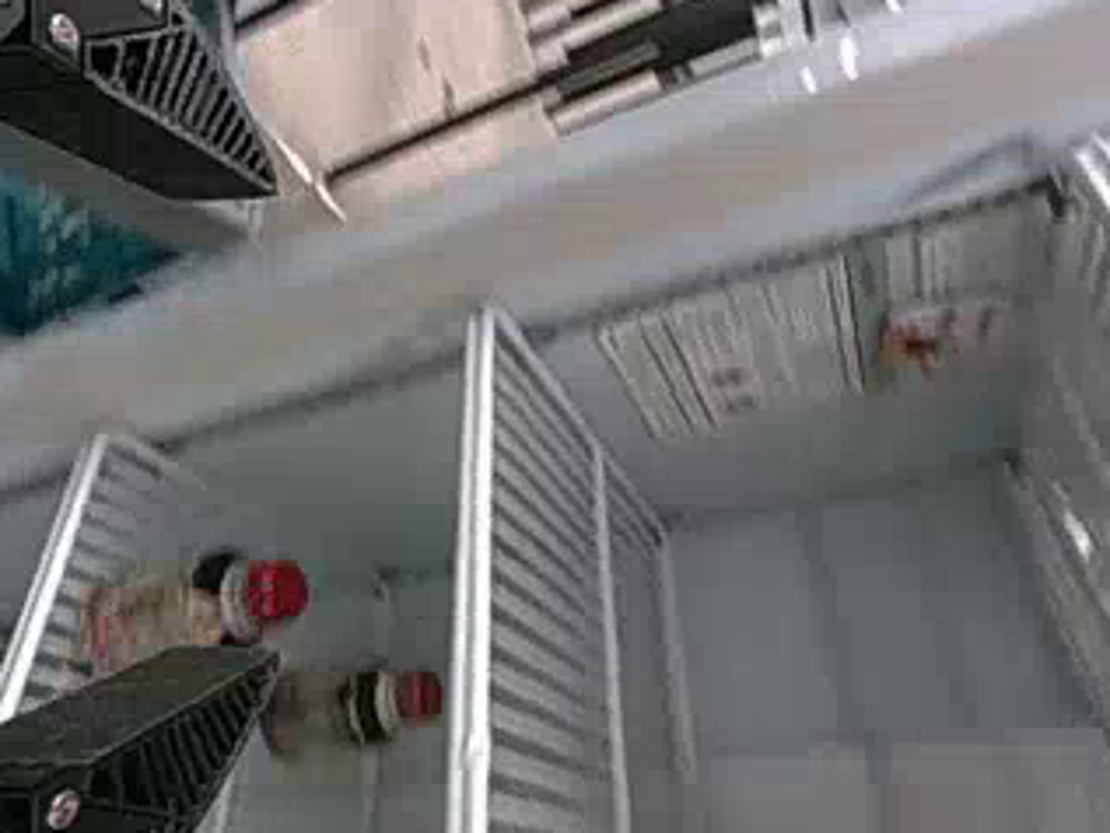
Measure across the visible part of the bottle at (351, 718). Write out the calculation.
True size ≈ 4.6 cm
Endpoints: (351, 673), (351, 743)
Apparent size = 743 - 673 = 70 px
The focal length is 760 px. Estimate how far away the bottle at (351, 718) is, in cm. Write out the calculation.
Distance from the camera = focal length · true size / apparent size = 760 · 4.6 / 70 = 49.9 cm
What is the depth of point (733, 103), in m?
0.335
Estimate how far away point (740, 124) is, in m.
0.333
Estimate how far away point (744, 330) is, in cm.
44.6
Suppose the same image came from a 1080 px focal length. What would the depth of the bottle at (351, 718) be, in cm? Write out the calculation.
Distance from the camera = focal length · true size / apparent size = 1080 · 4.6 / 70 = 71.0 cm
